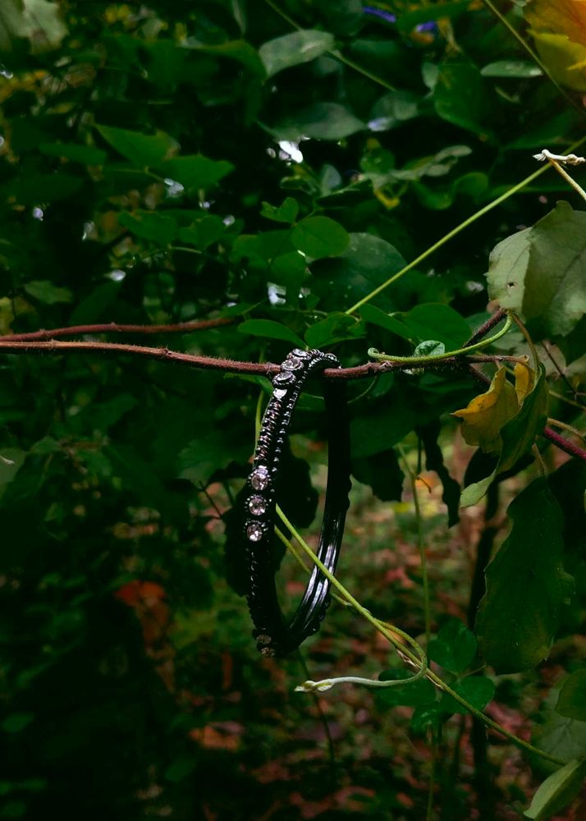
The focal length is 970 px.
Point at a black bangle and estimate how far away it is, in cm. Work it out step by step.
Pixel: (266, 503)
Opposite edges: (278, 653), (310, 350)
Span in pixels = √((310 - 278)² + (653 - 350)²) = 305 px
Real span ≈ 6.6 cm
Depth = focal length · real span / span in pixels = 970 · 6.6 / 305 = 21.0 cm
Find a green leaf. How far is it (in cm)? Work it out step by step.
Pixel: (525, 585)
Opposite edges: (509, 671), (543, 479)
Span in pixels = √((543 - 509)² + (671 - 479)²) = 195 px
Real span ≈ 4.3 cm
Depth = focal length · real span / span in pixels = 970 · 4.3 / 195 = 21.4 cm
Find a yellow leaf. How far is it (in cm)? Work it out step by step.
Pixel: (489, 414)
Opposite edges: (474, 444), (505, 372)
Span in pixels = √((505 - 474)² + (444 - 372)²) = 78 px
Real span ≈ 1.7 cm
Depth = focal length · real span / span in pixels = 970 · 1.7 / 78 = 21.1 cm
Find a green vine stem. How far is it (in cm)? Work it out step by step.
Pixel: (402, 651)
Opposite edges: (276, 511), (562, 764)
Span in pixels = √((562 - 276)² + (764 - 511)²) = 382 px
Real span ≈ 8.8 cm
Depth = focal length · real span / span in pixels = 970 · 8.8 / 382 = 22.3 cm
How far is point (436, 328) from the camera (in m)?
0.250
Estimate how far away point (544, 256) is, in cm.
19.6
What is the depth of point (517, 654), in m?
0.214
